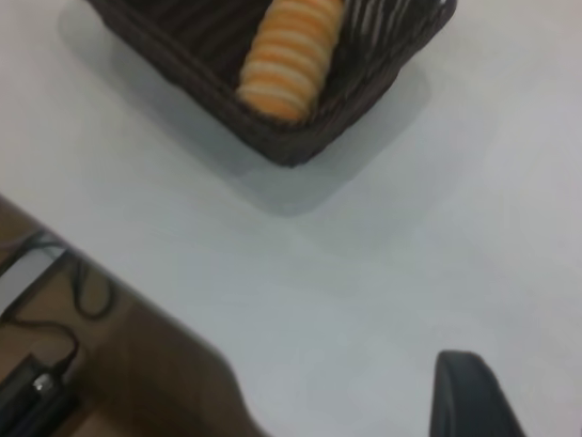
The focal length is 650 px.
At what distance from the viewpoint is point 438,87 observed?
0.559 metres

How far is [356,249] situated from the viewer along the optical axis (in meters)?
0.479

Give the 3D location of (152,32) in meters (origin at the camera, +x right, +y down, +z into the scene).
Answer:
(-0.097, -0.130, 0.458)

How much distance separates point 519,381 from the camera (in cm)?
43.5

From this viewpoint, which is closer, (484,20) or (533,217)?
(533,217)

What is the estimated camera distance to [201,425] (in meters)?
1.208

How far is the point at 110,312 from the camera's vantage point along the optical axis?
4.316 feet

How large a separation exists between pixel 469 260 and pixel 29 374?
97.6 centimetres

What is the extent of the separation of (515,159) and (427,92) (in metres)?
0.092

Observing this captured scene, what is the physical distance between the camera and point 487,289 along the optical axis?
468 millimetres

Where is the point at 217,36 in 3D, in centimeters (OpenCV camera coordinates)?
(-6.4, -15.8, 57.0)

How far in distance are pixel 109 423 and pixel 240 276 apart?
87.3 cm

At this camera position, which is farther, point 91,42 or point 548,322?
point 91,42

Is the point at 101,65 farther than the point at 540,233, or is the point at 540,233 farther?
the point at 101,65

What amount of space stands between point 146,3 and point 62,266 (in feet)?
2.963

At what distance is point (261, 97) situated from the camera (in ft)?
1.536

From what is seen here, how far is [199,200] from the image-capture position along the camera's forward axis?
0.494 metres

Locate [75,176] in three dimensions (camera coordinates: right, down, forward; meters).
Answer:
(-0.166, -0.032, 0.500)

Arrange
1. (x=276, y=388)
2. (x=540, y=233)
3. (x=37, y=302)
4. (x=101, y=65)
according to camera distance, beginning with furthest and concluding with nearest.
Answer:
(x=37, y=302)
(x=101, y=65)
(x=540, y=233)
(x=276, y=388)

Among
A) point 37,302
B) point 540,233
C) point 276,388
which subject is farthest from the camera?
point 37,302

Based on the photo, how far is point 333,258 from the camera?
1.558 ft

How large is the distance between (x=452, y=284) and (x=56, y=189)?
0.303 m

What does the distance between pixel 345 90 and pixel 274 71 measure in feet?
0.249
